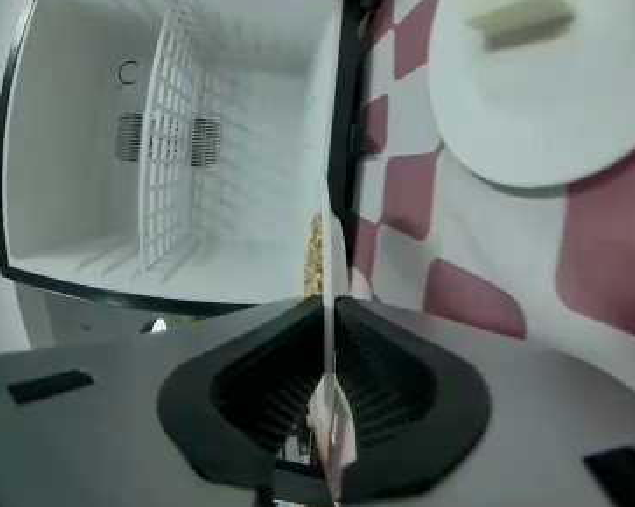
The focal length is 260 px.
**Question:** The white block located at [520, 7]: more than 3 cm from the lens or not?
**Answer:** Yes

**Question:** Which one's further back, the spot at pixel [460, 247] or the spot at pixel [265, 6]?
**Answer:** spot at pixel [265, 6]

**Question:** Q: distance between the spot at pixel [341, 137] and the white block located at [520, 7], in cm? Just the number.
**Answer:** 22.2

**Question:** Which of the spot at pixel [516, 56] or the spot at pixel [341, 137] is the shorter distance from the camera?
**Answer:** spot at pixel [516, 56]

**Question:** What's the depth to the spot at pixel [410, 177], in cm? Just the number.
**Answer:** 19.6

**Question:** distance from the spot at pixel [280, 214] to the spot at pixel [265, 6], in cm? Just the number.
**Answer:** 34.3

**Question:** the spot at pixel [280, 214] vs the spot at pixel [411, 180], which is further away
**Answer:** spot at pixel [280, 214]

